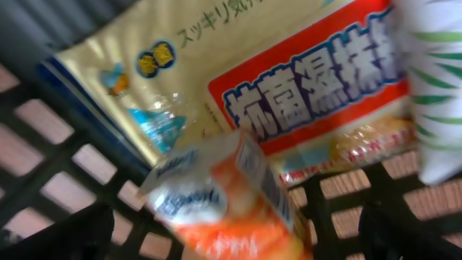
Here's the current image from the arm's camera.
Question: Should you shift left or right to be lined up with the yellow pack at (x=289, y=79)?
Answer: The yellow pack at (x=289, y=79)? right.

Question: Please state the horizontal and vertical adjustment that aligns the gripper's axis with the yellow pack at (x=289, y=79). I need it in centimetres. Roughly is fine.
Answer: It's 2 centimetres to the right and 5 centimetres up.

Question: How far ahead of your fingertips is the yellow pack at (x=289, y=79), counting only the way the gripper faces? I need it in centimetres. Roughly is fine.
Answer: About 2 centimetres along the axis.

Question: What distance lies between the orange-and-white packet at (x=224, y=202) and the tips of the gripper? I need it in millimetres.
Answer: 16 millimetres in a straight line.

